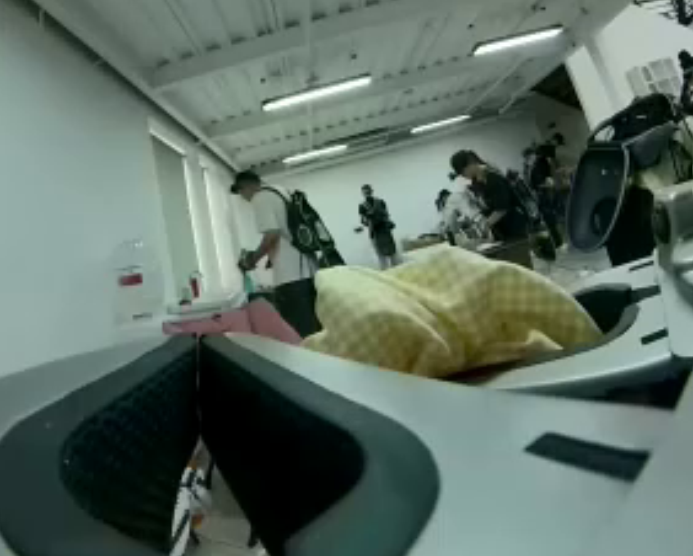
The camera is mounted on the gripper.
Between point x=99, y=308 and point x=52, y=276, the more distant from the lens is point x=99, y=308.
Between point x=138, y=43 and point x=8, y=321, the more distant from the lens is point x=138, y=43.
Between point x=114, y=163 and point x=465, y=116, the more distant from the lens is point x=465, y=116.
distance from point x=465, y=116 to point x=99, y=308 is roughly 5.1 m
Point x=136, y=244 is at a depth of 1.8 m.
